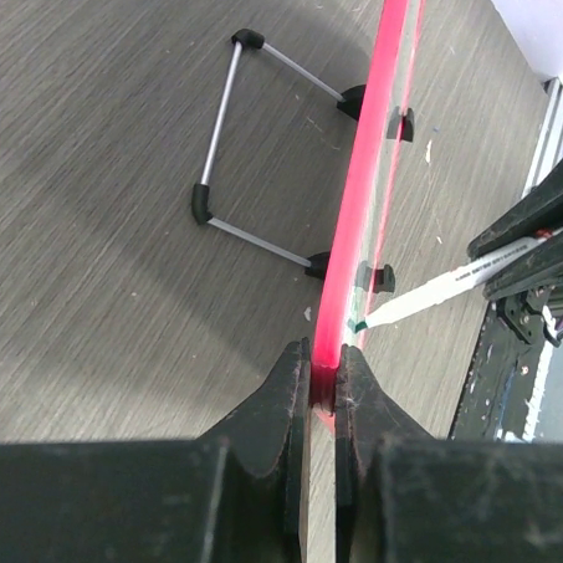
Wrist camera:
[request] Which one is closer to the fingertips here, the marker or the board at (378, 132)?
[reply] closer: the board
